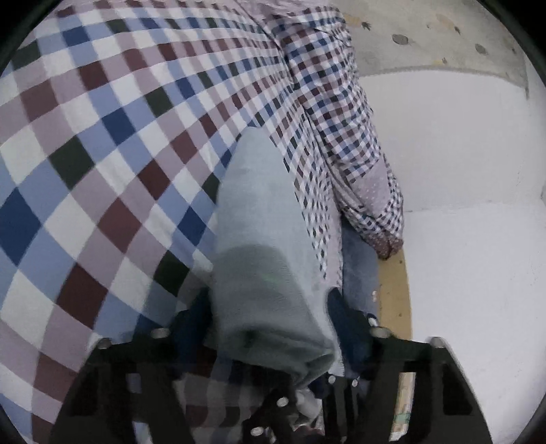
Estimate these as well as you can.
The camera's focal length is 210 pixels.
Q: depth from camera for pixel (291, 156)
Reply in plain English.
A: I'd say 15.5 inches.
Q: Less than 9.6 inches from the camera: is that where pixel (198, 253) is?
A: Yes
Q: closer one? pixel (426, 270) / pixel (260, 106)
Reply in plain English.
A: It's pixel (260, 106).
